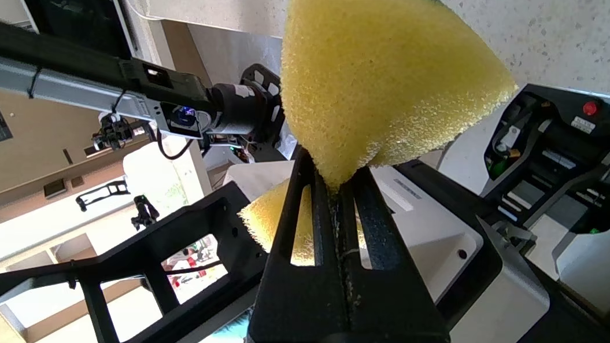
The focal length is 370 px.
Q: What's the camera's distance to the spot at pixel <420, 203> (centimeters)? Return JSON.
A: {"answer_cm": 44.4}
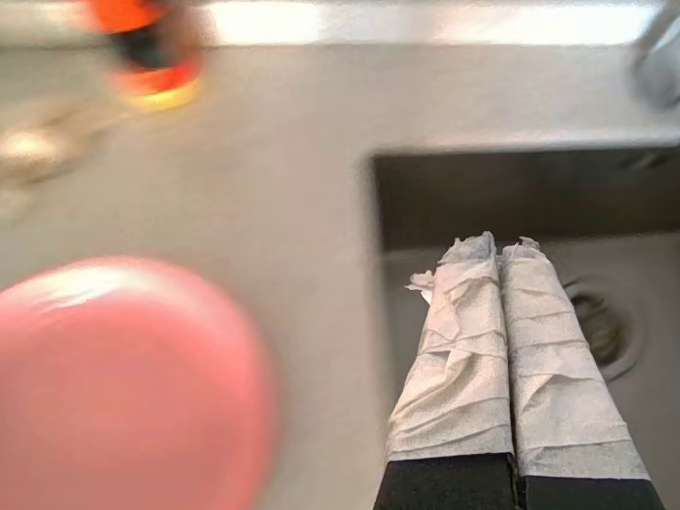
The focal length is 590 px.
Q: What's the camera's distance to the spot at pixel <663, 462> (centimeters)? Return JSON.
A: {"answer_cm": 58.4}
